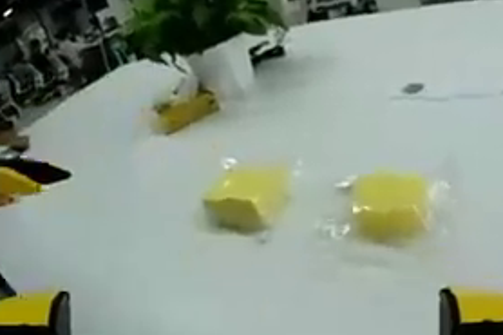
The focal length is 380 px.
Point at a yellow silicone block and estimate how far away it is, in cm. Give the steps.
Pixel: (245, 201)
Opposite edges: (205, 199), (286, 199)
Size in the image = 286 - 205 = 81 px
True size ≈ 10.1 cm
Distance from the camera = focal length × true size / size in the image = 380 × 10.1 / 81 = 47.4 cm
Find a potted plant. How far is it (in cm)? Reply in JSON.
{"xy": [198, 17], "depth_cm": 73.2}
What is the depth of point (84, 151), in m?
0.952
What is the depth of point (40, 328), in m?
0.079
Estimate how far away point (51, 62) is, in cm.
523.3
